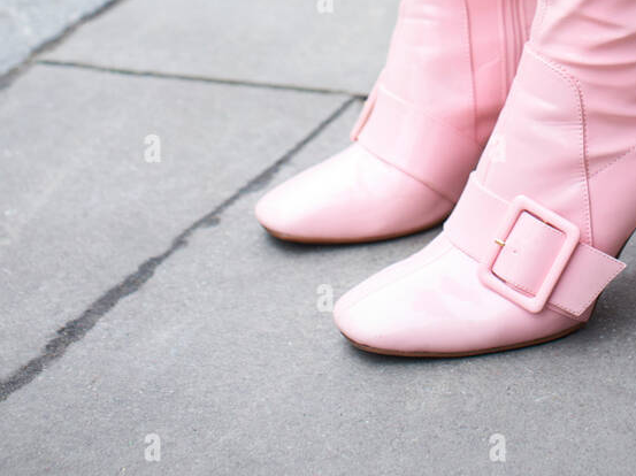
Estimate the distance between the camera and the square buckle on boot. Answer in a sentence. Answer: I'd say 1.2m.
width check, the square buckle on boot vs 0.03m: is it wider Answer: yes
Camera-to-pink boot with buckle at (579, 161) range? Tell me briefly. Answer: 1.2m or so.
